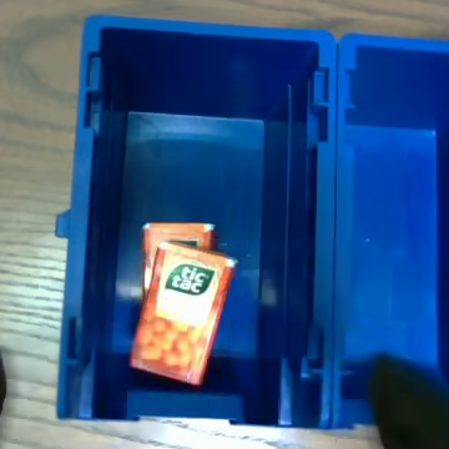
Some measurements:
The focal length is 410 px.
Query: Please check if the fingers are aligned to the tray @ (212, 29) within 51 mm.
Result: No
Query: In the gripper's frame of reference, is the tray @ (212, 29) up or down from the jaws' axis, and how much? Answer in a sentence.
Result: It's 73 mm up.
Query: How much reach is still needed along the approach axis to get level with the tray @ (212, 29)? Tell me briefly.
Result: About 108 mm, forward only.
